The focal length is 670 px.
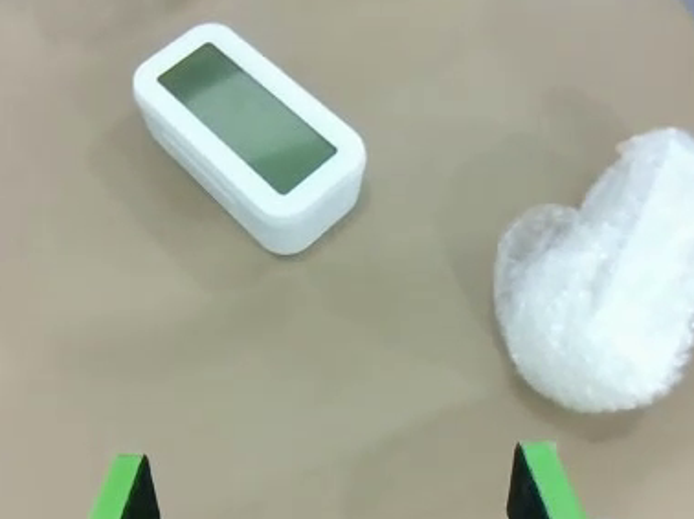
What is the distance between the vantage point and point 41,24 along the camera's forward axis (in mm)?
437

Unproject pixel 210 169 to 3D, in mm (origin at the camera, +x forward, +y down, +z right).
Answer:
(345, -47, -71)

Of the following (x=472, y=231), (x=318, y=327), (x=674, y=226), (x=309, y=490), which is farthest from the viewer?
(x=472, y=231)

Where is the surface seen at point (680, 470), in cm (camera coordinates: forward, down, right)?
(32.8, 11.5, 18.6)

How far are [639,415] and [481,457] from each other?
94 millimetres

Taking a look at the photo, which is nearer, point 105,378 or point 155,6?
point 105,378

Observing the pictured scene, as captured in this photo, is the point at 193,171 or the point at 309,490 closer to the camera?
the point at 309,490

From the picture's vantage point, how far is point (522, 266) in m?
0.32

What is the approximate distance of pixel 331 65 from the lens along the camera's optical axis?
0.42 metres

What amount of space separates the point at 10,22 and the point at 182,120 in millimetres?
212

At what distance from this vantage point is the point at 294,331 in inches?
13.94

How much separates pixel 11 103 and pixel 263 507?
1.018 ft

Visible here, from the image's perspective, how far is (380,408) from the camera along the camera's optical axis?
1.112 ft

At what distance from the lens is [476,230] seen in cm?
38.0

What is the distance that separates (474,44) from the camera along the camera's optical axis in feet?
1.43

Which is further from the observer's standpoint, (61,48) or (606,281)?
(61,48)

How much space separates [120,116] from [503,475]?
12.33 inches

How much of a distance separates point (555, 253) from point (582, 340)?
44 mm

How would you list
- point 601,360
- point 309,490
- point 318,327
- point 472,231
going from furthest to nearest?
point 472,231, point 318,327, point 309,490, point 601,360

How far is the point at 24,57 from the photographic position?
0.42 m

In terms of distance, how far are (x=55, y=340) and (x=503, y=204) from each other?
26.8cm

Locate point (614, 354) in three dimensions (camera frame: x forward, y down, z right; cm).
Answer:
(26.9, 4.0, 11.4)

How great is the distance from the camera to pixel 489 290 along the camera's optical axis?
36.7cm
